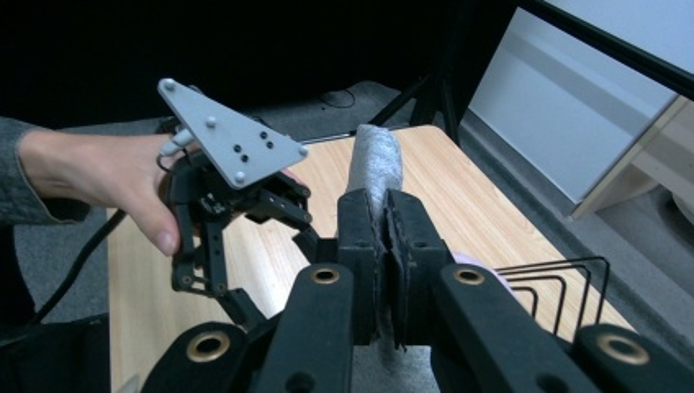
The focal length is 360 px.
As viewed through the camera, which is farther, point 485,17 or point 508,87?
point 508,87

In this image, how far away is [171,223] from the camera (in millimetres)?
224

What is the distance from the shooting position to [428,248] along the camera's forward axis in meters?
0.078

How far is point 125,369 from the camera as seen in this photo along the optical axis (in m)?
0.350

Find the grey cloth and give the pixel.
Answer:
[375,164]

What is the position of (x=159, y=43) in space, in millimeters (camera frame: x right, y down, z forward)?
(-669, -554, 1268)

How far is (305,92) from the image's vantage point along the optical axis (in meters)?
1.695

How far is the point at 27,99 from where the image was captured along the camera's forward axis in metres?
1.215

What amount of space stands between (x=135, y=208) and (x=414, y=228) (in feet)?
0.694

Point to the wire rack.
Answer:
[565, 284]

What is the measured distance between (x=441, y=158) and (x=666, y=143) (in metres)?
1.004

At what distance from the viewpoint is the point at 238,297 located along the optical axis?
0.247 m

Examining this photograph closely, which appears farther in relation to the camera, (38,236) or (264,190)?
(38,236)

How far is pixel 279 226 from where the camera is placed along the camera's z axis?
499 millimetres

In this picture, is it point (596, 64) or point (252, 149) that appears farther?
point (596, 64)

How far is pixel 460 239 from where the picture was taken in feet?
1.736

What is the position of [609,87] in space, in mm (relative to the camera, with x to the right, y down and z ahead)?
(920, -383, 1226)

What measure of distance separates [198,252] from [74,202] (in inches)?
5.37

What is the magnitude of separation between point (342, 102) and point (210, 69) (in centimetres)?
65.7
